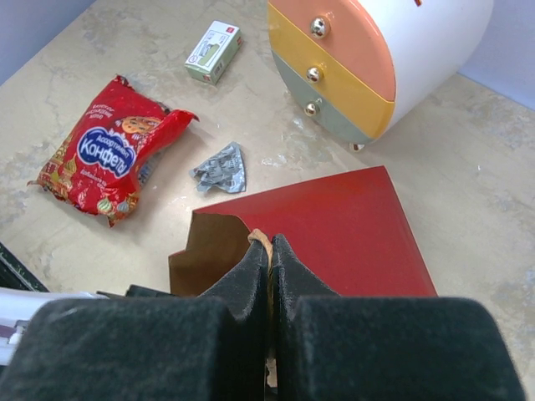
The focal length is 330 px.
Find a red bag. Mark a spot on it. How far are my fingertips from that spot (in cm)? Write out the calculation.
Where the fingertips would meet: at (270, 239), depth ≈ 15.0 cm
Red bag: at (95, 173), depth ≈ 50.0 cm
Forward = object depth - fingertip depth = 50.0 - 15.0 = 35.0 cm
Right of the fingertips ≈ -27.1 cm
Down from the fingertips ≈ -6.4 cm
Straight-line distance = sqrt(forward^2 + right^2 + down^2) = sqrt(35.0^2 + (-27.1)^2 + (-6.4)^2) = 44.7 cm
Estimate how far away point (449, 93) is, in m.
0.560
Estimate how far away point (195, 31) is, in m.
0.644
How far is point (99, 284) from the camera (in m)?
0.501
